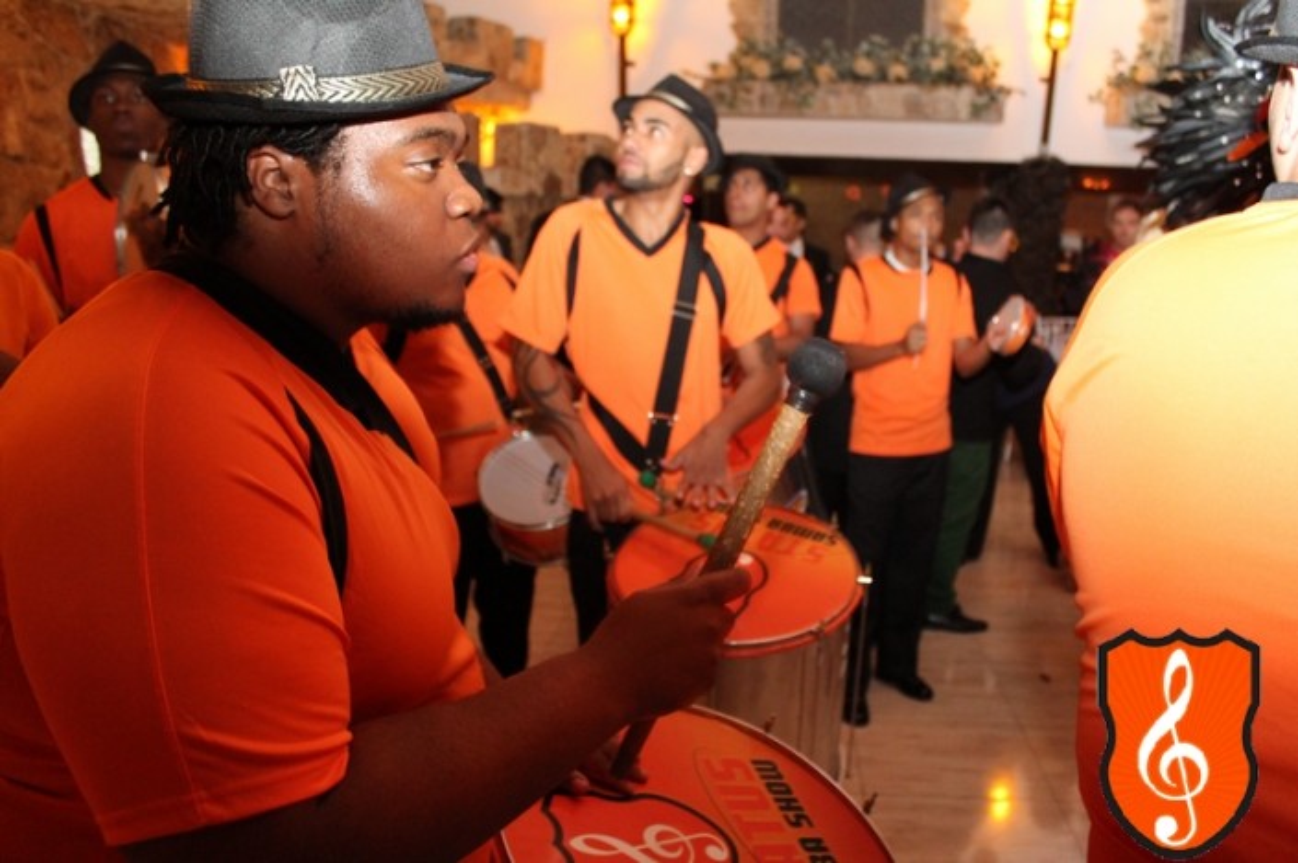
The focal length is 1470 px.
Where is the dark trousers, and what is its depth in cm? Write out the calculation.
Location: (892, 558)
Opposite edges: (862, 694), (901, 459)
Apparent size = sqrt((901 - 862)^2 + (694 - 459)^2) = 238 px
Physical size ≈ 68.7 cm
Depth = focal length * physical size / apparent size = 1470 * 68.7 / 238 = 424.3 cm
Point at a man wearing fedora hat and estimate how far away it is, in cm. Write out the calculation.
Location: (641, 335)
Opposite edges: (580, 639), (669, 76)
Apparent size = sqrt((669 - 580)^2 + (639 - 76)^2) = 570 px
Physical size ≈ 130.5 cm
Depth = focal length * physical size / apparent size = 1470 * 130.5 / 570 = 336.6 cm
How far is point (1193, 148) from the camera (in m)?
2.451
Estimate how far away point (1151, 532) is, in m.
1.825
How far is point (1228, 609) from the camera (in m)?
1.791
